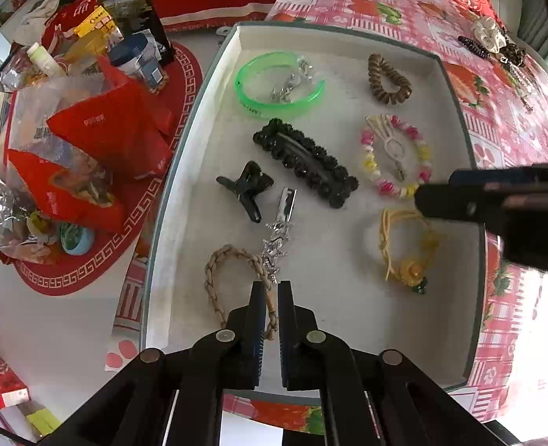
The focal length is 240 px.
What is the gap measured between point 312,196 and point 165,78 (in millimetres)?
496

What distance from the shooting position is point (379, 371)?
0.062m

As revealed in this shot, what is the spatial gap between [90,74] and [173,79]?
0.655 ft

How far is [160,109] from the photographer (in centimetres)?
38.0

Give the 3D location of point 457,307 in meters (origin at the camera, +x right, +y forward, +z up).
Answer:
(0.131, 0.129, -0.060)

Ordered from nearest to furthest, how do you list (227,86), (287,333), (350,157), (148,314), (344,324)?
(287,333) → (148,314) → (344,324) → (350,157) → (227,86)

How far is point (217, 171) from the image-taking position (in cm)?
17.0

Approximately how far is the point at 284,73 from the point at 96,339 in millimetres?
539

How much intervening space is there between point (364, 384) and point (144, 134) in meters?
0.374

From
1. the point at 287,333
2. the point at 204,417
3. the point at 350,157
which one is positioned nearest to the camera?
the point at 204,417

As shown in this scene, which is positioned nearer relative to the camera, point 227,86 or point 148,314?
point 148,314

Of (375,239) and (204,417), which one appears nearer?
(204,417)

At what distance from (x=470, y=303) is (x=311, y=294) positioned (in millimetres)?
114

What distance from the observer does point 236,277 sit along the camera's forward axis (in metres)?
0.149

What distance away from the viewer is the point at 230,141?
0.574 ft

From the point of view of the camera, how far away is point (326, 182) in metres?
0.158

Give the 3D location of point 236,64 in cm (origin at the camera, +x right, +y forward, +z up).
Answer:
(-3.7, 19.8, 15.4)

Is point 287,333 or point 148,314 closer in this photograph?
point 287,333

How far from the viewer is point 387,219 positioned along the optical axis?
150mm

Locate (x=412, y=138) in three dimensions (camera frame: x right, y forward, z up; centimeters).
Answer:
(11.3, 16.7, 6.9)

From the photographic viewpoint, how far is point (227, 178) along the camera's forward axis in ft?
0.551

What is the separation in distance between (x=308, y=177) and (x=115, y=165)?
0.332 m

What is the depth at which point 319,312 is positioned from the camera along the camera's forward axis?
0.144 metres
